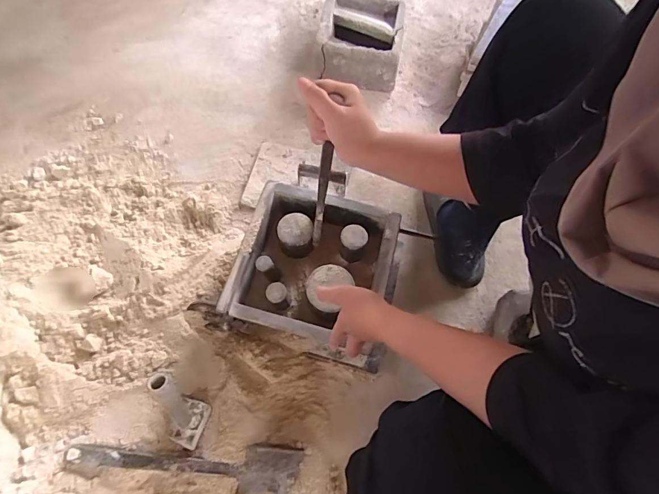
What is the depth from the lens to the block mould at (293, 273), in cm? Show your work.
Opposite edges: (239, 250), (392, 295)
True size parallel to the image plane ≈ 27.0 cm
Apparent size = √((392 - 239)² + (295 - 250)²) = 159 px
Focal length ≈ 390 px
Depth = focal length × true size / apparent size = 390 × 27.0 / 159 = 66.2 cm
